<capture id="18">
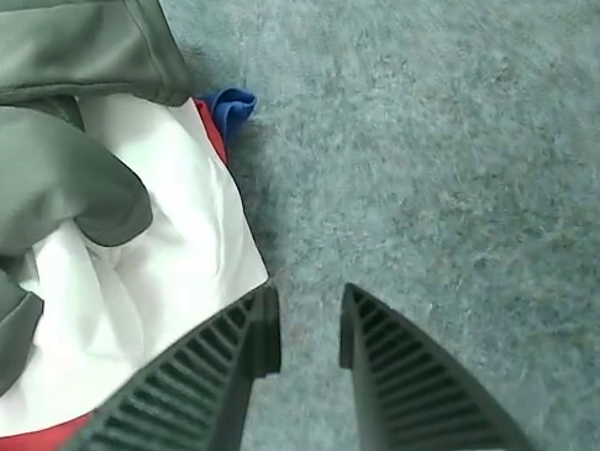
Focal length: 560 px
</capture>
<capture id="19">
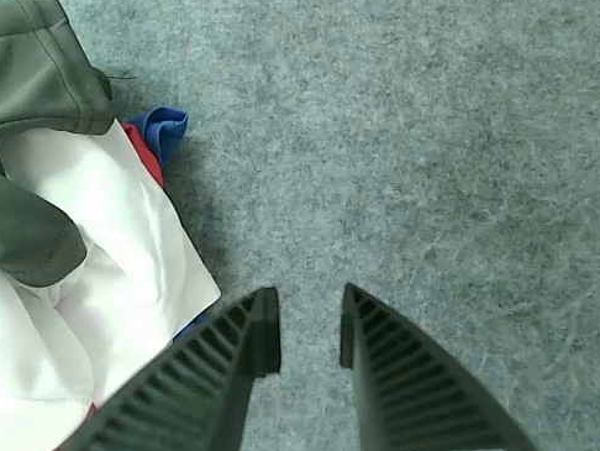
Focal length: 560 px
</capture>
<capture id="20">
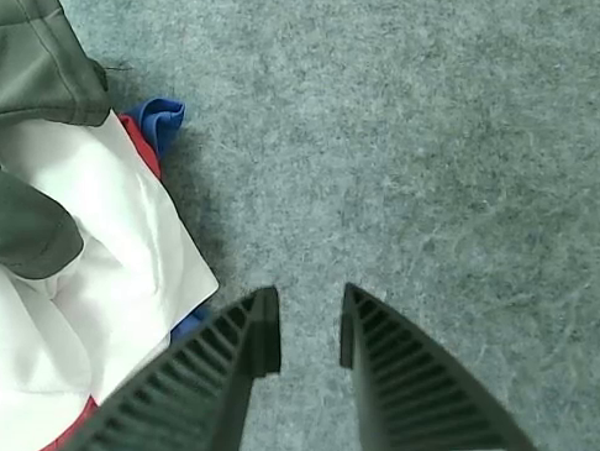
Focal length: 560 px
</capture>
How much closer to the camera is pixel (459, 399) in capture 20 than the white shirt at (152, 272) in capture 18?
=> 15.4 cm.
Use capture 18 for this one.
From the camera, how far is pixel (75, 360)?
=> Approximately 21.7 cm.
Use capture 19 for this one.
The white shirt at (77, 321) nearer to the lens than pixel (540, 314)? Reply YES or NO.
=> YES.
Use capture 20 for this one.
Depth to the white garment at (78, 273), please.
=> Approximately 24.0 cm.
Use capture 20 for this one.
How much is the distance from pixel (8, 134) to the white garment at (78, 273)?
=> Approximately 6.5 cm.
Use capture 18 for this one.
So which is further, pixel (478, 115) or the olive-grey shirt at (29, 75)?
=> Pixel (478, 115).
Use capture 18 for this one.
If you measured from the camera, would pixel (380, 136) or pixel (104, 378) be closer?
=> Pixel (104, 378).
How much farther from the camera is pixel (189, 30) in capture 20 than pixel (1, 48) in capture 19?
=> 6.9 cm.
